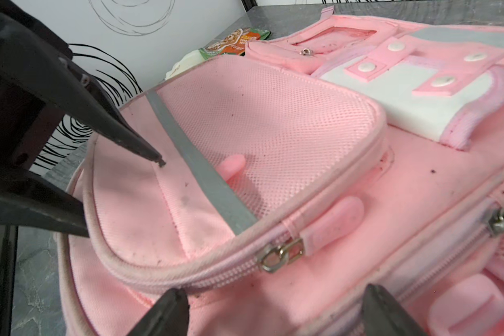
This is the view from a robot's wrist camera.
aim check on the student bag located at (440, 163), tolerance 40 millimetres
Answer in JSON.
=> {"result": false}
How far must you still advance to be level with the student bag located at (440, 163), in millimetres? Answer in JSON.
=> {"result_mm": 47}
